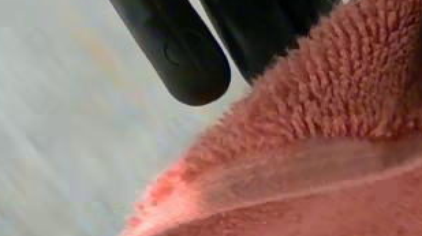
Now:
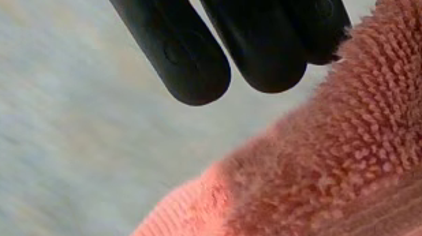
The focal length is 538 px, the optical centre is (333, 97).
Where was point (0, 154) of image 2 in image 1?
[99, 226]
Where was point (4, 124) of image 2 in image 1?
[105, 195]
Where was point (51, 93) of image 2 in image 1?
[153, 164]
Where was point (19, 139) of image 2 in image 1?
[119, 211]
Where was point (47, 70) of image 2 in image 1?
[150, 140]
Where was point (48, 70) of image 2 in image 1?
[152, 140]
